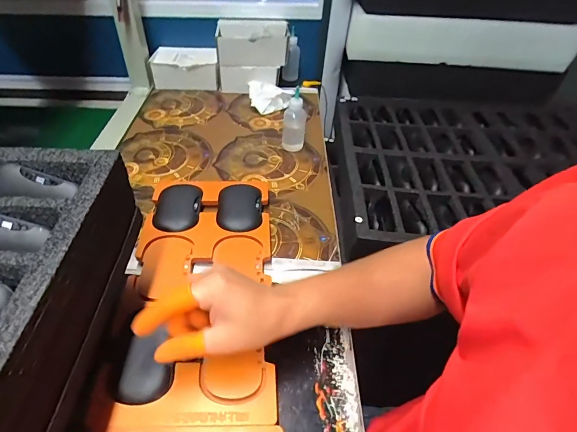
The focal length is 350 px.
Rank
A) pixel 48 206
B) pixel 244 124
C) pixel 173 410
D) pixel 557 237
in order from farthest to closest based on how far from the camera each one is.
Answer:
pixel 244 124
pixel 173 410
pixel 48 206
pixel 557 237

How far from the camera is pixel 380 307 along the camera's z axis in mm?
341

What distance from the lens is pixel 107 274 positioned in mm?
262

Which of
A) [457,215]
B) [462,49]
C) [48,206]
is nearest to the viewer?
[48,206]

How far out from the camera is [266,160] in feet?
1.823

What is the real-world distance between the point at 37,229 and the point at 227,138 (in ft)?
1.302

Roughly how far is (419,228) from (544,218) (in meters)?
0.311

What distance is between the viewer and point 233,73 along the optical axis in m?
0.688

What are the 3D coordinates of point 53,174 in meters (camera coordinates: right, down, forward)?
(-0.190, -0.034, 0.266)

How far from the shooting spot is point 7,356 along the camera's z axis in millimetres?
157

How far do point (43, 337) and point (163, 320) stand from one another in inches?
3.91

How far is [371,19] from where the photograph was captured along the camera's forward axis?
734mm

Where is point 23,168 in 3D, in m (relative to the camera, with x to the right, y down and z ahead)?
(-0.211, -0.038, 0.261)

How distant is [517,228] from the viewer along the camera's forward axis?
220 mm

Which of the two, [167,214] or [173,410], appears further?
[167,214]

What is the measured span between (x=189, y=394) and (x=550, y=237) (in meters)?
0.277

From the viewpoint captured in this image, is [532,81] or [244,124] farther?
[532,81]

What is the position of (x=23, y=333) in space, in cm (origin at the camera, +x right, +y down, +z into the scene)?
(-13.6, 6.0, 16.7)

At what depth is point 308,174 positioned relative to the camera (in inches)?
21.11

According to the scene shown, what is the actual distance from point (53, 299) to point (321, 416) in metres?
0.233

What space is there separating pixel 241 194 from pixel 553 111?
29.31 inches

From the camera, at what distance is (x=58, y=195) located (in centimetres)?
26.4

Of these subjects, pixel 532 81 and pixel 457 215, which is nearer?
pixel 457 215
